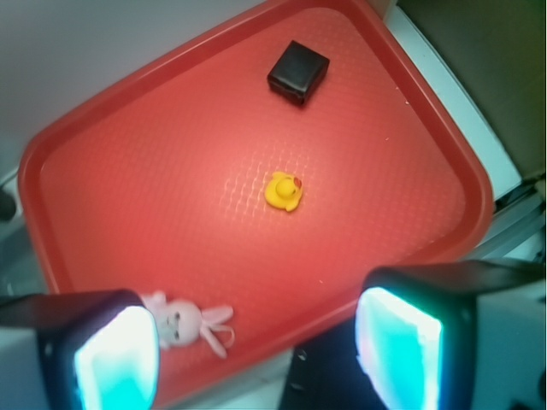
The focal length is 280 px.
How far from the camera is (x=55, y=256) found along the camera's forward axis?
276mm

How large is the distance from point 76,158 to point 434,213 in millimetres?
363

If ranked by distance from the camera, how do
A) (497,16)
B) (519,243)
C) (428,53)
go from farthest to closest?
(428,53) → (519,243) → (497,16)

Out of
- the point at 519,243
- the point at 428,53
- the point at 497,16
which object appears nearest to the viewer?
the point at 497,16

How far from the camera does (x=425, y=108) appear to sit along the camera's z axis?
0.836 ft

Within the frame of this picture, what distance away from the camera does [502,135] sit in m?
0.255

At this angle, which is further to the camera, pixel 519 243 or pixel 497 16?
pixel 519 243

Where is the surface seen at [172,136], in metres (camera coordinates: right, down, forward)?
(-0.089, -0.074, 0.284)

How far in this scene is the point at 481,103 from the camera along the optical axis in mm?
262

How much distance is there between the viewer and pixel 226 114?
0.281 m

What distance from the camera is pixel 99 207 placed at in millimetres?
282

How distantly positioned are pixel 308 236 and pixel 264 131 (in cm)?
10.9

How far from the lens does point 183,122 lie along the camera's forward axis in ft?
0.935

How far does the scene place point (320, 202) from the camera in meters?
0.260

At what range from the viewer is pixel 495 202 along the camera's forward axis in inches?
9.85

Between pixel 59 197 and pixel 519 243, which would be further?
pixel 59 197

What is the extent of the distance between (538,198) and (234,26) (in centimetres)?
34.5

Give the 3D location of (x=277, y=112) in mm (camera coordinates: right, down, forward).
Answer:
(17, -95, 276)

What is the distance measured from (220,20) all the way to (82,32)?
136 mm

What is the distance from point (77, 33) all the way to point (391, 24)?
313mm

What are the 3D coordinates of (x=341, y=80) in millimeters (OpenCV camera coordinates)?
(81, -127, 274)

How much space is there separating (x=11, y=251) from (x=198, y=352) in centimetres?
24.0
